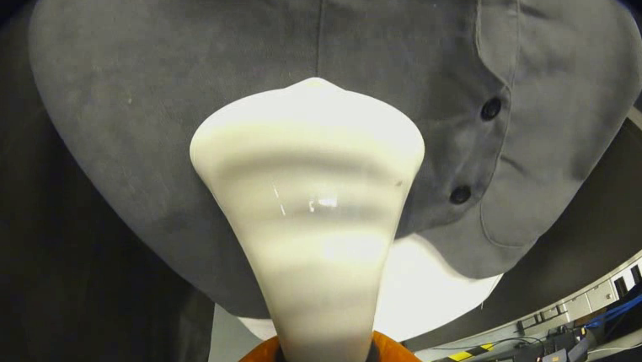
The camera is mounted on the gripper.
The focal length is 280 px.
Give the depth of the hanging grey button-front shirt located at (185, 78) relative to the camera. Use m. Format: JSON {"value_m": 0.107}
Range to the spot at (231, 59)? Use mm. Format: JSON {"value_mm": 106}
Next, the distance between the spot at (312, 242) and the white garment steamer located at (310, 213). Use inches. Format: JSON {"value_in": 0.5}
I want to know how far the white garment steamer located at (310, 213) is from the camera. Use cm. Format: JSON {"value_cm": 11.0}
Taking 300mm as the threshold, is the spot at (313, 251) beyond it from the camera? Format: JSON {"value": false}
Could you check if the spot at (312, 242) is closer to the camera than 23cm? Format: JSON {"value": true}
